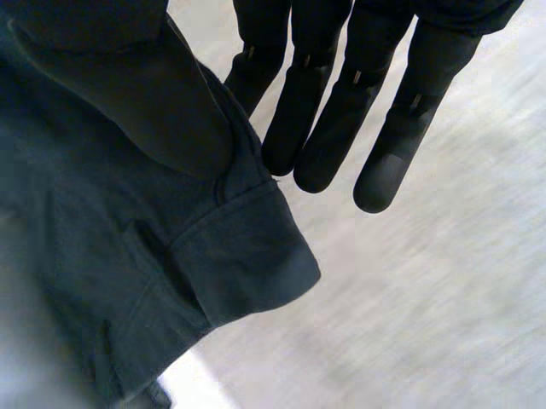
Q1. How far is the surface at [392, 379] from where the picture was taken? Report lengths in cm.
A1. It's about 47.3 centimetres away.

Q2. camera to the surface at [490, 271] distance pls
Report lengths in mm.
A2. 471 millimetres.

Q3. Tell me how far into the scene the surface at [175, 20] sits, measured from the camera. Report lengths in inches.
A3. It's 23.9 inches away.

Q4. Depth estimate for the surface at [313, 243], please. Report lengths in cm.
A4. I'd say 51.6 centimetres.

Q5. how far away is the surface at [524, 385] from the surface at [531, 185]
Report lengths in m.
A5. roughly 0.274 metres

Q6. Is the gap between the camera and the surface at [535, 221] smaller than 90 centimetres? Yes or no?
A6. Yes.

